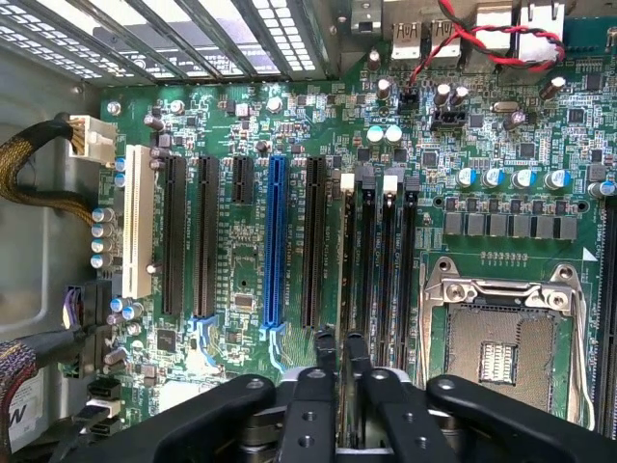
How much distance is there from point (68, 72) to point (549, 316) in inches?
11.07

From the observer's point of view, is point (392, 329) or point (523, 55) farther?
point (392, 329)

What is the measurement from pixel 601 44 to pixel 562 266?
0.10 metres

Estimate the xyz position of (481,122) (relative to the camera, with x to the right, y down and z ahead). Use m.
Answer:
(0.087, -0.056, 0.188)

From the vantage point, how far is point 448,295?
18.7cm

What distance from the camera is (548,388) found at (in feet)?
0.60

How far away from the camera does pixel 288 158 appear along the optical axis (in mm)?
208

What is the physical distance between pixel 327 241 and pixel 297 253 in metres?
0.02

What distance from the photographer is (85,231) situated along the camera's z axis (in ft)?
0.75

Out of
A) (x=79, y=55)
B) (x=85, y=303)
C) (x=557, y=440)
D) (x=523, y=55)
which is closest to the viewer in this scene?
(x=557, y=440)

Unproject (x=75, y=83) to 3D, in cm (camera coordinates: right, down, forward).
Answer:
(-13.4, -8.8, 21.7)

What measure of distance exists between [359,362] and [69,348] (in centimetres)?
13.5

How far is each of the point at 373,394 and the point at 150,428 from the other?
5.4 centimetres

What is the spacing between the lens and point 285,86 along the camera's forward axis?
0.680ft

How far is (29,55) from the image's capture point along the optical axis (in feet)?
0.61

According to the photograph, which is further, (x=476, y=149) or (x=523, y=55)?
(x=476, y=149)

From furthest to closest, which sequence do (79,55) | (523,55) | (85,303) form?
(85,303) → (79,55) → (523,55)

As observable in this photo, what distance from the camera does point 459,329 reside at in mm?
191

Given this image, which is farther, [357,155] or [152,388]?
[152,388]

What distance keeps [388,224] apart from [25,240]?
18.7 cm

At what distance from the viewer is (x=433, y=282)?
7.60 inches

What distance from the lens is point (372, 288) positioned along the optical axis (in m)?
0.20

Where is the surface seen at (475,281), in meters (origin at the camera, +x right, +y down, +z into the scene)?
(0.083, 0.022, 0.187)
